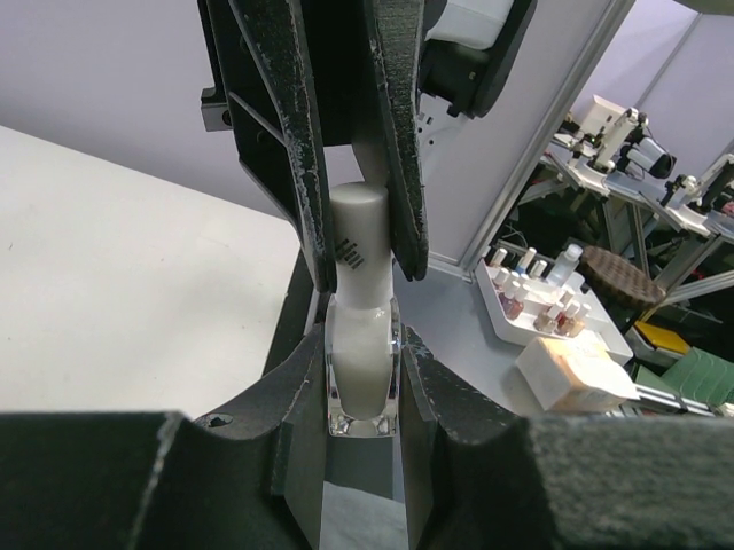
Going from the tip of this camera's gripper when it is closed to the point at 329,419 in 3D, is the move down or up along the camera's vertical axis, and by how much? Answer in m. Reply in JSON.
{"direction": "down", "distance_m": 0.022}

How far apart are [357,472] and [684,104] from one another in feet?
9.980

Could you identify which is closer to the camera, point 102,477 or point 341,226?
point 102,477

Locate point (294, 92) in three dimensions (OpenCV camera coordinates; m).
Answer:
(-0.018, -0.045, 0.106)

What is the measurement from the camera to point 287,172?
147mm

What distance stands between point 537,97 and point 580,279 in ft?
1.401

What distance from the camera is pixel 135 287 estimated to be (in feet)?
1.903

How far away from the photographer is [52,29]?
0.705 meters

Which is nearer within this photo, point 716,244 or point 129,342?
point 129,342

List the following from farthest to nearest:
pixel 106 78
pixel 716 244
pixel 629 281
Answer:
pixel 716 244, pixel 629 281, pixel 106 78

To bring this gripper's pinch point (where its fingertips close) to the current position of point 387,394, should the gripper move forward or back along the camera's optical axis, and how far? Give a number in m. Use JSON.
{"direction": "back", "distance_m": 0.028}

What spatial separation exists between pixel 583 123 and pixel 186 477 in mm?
3068

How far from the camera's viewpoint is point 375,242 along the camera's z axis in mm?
113

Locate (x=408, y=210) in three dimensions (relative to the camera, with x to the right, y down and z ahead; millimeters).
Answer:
(9, -17, 108)

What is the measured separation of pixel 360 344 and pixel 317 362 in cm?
1.3

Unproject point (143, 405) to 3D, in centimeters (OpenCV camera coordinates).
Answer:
(-23.2, 12.6, 45.9)

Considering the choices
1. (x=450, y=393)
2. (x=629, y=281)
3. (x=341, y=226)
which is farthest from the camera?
(x=629, y=281)

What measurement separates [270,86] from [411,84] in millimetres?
34

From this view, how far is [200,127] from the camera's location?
2.574 feet

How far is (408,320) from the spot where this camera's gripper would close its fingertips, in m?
0.590

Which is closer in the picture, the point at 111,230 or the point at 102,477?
the point at 102,477

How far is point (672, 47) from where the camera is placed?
2595mm

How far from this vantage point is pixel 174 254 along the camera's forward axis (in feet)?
2.151

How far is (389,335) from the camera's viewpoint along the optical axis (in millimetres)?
120

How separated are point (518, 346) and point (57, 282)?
0.693 m

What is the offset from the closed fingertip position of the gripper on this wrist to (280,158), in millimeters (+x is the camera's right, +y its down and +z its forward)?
(-28, -59, 2)

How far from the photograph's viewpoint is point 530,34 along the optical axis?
0.696 meters
